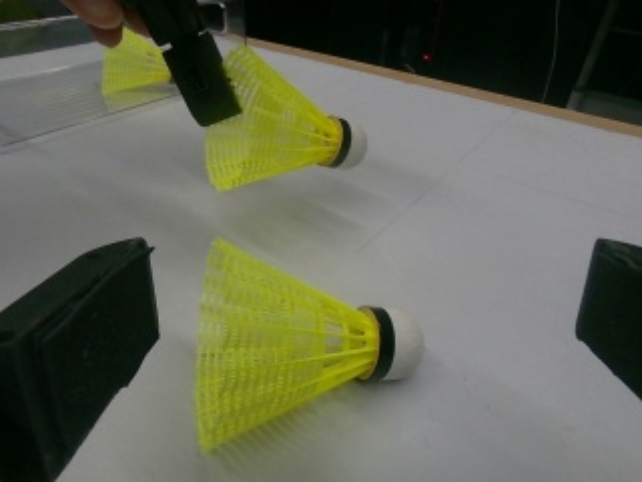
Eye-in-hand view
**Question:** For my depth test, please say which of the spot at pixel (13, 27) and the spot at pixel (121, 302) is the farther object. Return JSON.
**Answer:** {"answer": "spot at pixel (13, 27)"}

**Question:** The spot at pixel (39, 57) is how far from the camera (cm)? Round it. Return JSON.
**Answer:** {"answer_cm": 30}

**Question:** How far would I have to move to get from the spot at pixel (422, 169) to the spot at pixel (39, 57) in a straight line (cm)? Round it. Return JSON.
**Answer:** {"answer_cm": 27}

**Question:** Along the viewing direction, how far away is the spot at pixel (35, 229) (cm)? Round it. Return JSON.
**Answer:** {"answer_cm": 23}

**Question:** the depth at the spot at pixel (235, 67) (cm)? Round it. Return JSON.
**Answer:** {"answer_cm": 21}

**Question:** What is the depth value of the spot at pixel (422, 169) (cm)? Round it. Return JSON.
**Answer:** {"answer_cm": 31}

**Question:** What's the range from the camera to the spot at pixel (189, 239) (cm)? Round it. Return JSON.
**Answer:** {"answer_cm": 23}

